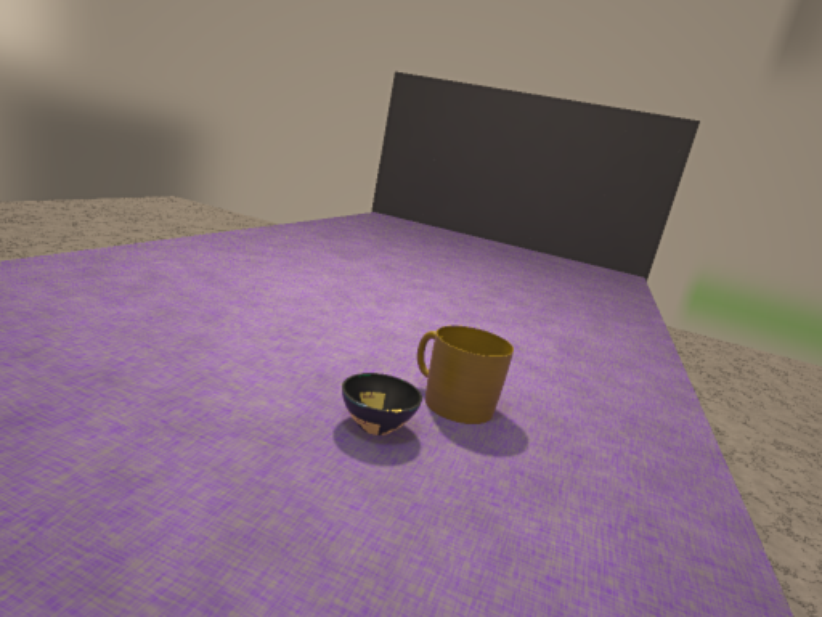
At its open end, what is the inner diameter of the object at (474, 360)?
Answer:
0.09 metres.
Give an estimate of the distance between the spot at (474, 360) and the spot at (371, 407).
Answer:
0.13 metres.
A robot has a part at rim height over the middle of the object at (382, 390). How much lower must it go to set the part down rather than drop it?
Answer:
0.04 metres.
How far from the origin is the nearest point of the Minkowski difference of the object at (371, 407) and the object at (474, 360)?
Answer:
0.04 metres.
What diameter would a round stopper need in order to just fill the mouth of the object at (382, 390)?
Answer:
0.08 metres.
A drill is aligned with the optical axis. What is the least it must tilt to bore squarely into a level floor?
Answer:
73°.
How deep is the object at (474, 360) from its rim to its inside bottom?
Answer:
0.08 metres.
